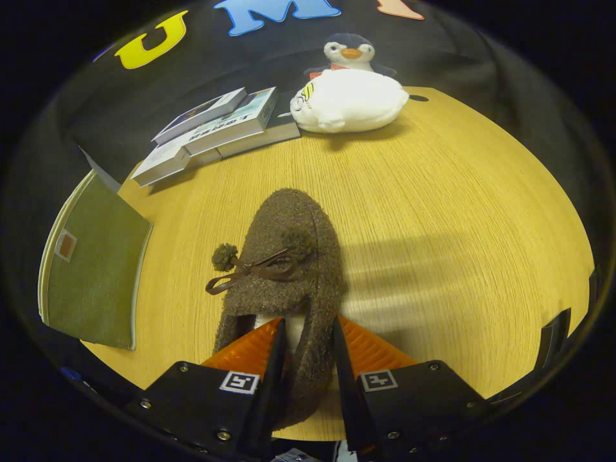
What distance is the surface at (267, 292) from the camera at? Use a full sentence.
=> The depth of the surface at (267, 292) is 0.130 m.
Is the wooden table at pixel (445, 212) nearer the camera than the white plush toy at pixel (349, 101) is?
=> Yes.
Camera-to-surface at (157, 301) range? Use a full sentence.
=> From the lens, the surface at (157, 301) is about 0.221 m away.
